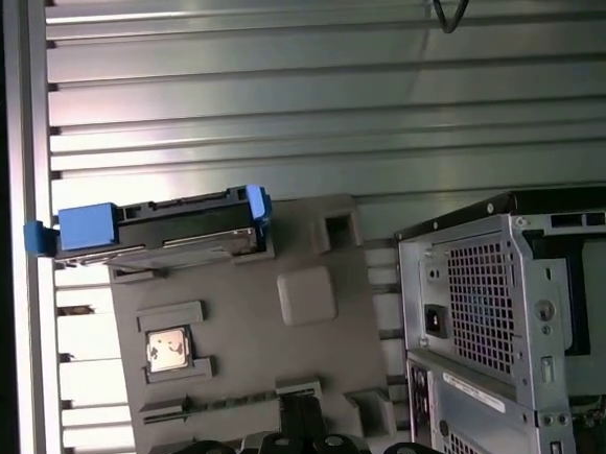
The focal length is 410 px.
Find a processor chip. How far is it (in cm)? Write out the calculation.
Pixel: (168, 354)
Endpoints: (146, 353), (189, 347)
Apparent size = √((189 - 146)² + (353 - 347)²) = 43 px
Real size ≈ 3.5 cm
Depth = focal length · real size / apparent size = 410 · 3.5 / 43 = 33.4 cm
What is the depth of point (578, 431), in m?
0.339
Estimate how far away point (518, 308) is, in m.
0.193
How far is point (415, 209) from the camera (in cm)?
36.7
